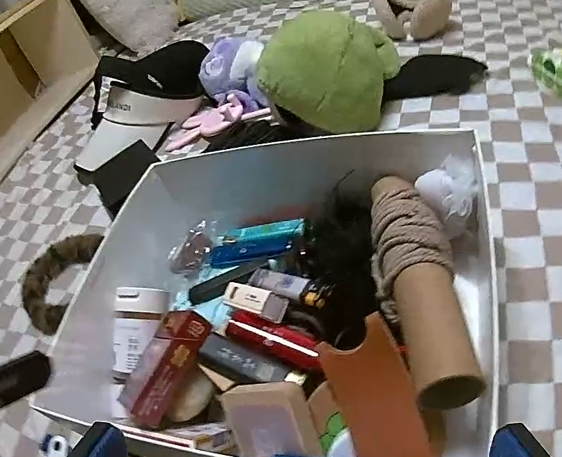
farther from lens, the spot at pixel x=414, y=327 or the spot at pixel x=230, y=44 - The spot at pixel x=230, y=44.
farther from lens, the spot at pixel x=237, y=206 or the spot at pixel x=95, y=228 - The spot at pixel x=95, y=228.
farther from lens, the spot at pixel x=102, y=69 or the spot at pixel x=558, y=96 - The spot at pixel x=102, y=69.
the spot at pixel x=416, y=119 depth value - 53.3 centimetres.
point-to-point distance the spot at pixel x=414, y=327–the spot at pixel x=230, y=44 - 57.9 centimetres.
